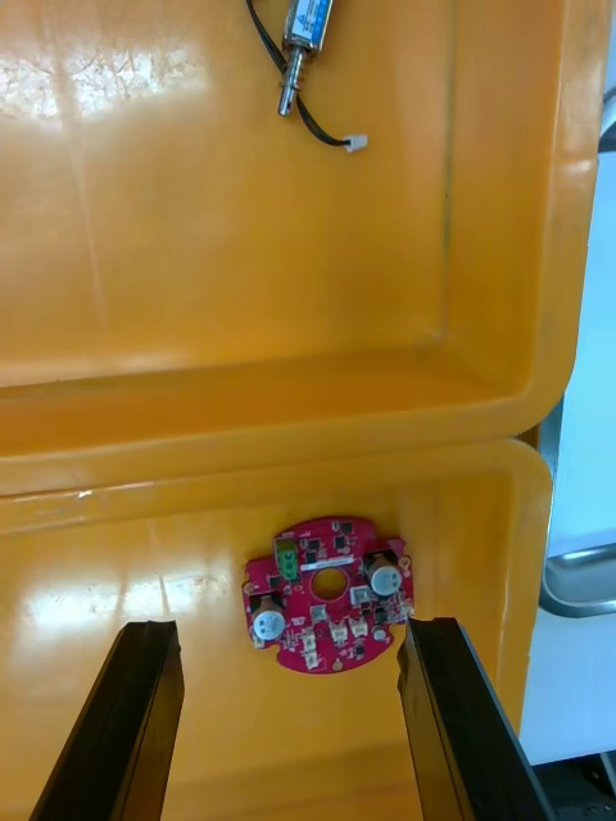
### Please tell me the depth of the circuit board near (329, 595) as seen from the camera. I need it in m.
approx. 0.271 meters

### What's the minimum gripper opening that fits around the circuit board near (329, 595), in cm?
approx. 9.1 centimeters

